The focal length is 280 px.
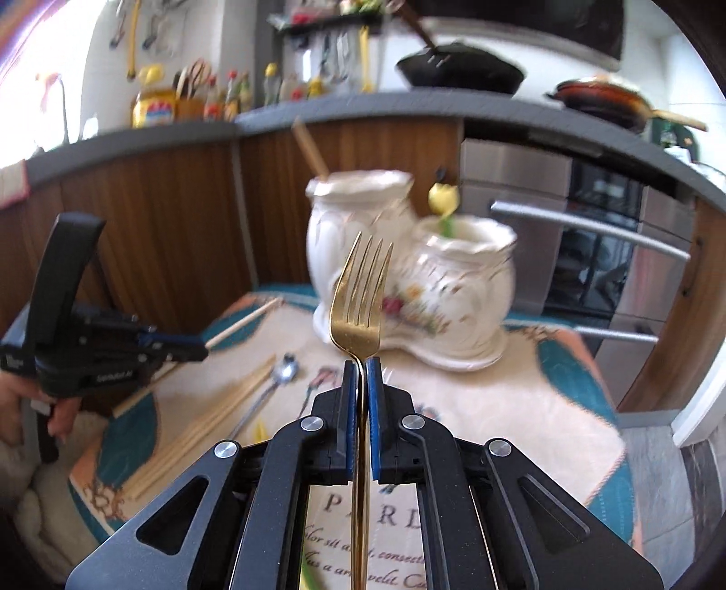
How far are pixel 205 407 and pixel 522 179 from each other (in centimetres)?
53.5

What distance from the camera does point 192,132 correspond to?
0.37 m

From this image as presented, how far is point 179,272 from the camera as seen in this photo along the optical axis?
0.44 meters

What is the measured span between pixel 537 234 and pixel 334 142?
408 millimetres

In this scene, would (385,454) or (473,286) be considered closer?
(385,454)

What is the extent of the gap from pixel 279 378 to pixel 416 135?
42.5 centimetres

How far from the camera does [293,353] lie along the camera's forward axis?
259mm

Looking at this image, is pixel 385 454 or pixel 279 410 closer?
pixel 385 454

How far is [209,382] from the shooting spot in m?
0.22

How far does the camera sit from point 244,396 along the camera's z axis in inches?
8.27

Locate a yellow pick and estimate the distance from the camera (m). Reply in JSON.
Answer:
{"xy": [443, 197], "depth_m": 0.223}

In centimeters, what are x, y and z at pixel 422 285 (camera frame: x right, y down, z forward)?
(4.2, -1.0, 19.5)

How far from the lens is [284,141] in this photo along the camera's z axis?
480mm

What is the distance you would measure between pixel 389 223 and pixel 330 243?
4.5cm

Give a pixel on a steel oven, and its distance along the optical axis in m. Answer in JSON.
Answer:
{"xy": [589, 254], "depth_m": 1.138}

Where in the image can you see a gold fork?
[358,300]

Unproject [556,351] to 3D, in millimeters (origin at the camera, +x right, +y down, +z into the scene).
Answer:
(197, 53, 233)

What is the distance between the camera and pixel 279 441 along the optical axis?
0.07 metres

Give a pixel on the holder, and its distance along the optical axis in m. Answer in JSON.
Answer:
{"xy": [408, 272], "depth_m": 0.199}

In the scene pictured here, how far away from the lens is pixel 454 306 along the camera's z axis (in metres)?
0.18

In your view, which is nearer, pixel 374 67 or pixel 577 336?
pixel 577 336
